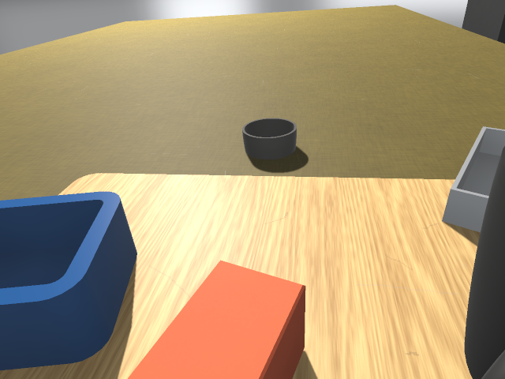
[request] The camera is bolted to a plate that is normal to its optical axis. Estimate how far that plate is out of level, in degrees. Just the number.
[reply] 59
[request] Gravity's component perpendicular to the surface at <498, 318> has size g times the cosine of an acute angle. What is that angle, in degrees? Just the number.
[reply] 84
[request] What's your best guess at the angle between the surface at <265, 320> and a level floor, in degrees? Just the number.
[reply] 0
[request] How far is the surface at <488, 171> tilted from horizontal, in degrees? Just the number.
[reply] 0
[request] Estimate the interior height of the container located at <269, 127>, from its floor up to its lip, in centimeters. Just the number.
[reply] 1.4
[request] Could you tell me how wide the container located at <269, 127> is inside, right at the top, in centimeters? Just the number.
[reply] 4.1
